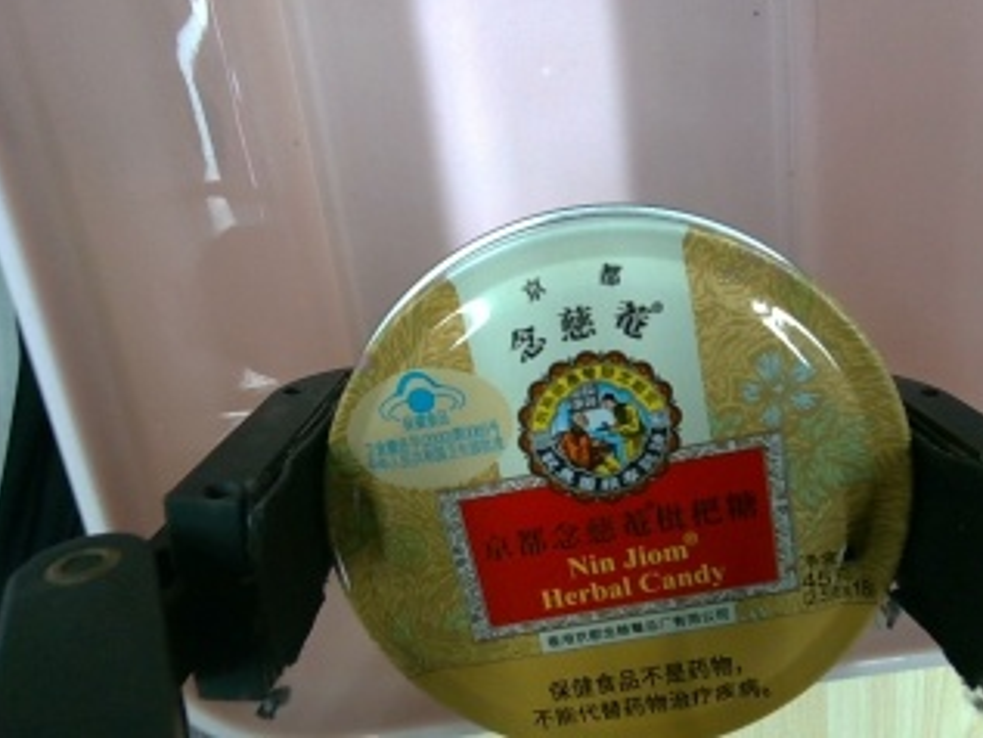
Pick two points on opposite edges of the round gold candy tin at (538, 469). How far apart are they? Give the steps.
True size: about 6.2 cm
Edge pixels: (330, 469), (907, 469)
Apparent size = 907 - 330 = 577 px
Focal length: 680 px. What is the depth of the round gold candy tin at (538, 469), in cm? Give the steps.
Distance = focal length * true size / apparent size = 680 * 6.2 / 577 = 7.3 cm
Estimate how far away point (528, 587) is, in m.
0.074
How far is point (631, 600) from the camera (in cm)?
7.4
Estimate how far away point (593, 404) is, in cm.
6.9
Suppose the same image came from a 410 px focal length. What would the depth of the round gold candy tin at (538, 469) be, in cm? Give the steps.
Distance = focal length * true size / apparent size = 410 * 6.2 / 577 = 4.4 cm
